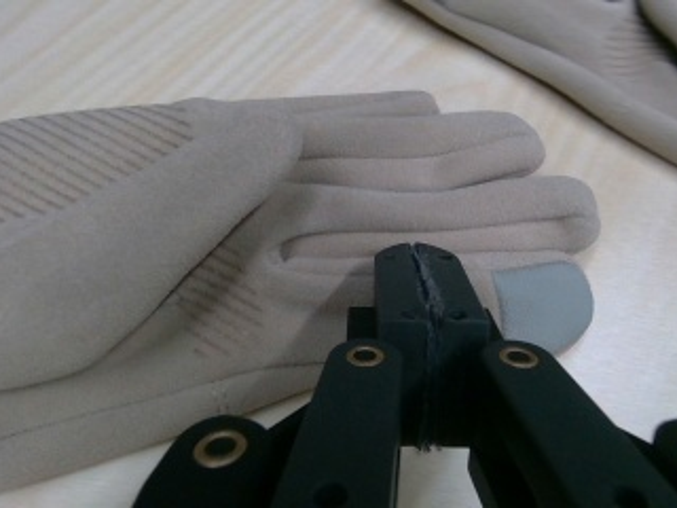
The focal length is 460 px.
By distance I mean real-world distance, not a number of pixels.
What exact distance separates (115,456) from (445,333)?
67mm

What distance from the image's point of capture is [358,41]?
0.154 metres

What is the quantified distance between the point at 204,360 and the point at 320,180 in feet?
0.169

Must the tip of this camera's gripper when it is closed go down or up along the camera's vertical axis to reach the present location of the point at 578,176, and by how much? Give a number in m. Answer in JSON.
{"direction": "up", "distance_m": 0.031}

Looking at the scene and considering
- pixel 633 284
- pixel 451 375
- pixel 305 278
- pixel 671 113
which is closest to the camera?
pixel 451 375

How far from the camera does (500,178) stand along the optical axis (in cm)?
11.9

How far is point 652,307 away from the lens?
0.119 metres

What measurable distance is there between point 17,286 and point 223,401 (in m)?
0.046

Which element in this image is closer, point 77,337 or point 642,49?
point 77,337

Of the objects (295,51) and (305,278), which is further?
(295,51)

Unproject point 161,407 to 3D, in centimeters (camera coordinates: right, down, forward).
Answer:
(-3.4, 3.0, 9.2)

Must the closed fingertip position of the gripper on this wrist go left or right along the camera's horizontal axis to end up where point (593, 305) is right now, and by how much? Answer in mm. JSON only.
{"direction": "right", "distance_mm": 46}

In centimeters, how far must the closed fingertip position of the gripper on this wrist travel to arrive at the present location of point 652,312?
6.8

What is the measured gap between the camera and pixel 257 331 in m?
0.098

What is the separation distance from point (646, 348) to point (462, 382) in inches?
2.79

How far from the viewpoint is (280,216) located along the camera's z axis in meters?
0.108

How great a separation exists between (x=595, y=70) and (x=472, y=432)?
130 mm

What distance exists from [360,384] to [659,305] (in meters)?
0.100

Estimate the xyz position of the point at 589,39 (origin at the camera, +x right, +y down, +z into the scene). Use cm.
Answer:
(8.4, -7.2, 14.8)

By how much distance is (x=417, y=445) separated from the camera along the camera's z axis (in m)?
0.080

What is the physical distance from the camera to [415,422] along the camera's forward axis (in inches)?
3.11

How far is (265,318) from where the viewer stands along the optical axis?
3.88 inches

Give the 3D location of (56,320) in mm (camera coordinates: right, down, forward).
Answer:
(-55, 13, 93)

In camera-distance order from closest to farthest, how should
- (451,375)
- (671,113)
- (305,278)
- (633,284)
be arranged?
(451,375) → (305,278) → (633,284) → (671,113)

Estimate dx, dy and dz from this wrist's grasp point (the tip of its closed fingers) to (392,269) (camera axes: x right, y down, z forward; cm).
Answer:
(-0.7, -0.4, -2.0)

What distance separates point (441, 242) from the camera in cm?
10.8
